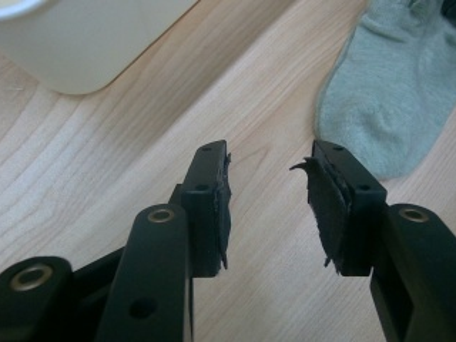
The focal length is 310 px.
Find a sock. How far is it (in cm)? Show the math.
Location: (411, 59)
Edges: (345, 46), (452, 109)
Size in pixels = sqrt((452 - 345)**2 + (109 - 46)**2) = 124 px
True size ~ 8.1 cm
Depth = focal length * true size / size in pixels = 310 * 8.1 / 124 = 20.2 cm
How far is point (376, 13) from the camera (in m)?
0.201
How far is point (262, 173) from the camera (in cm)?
17.7
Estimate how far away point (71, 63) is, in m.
0.137
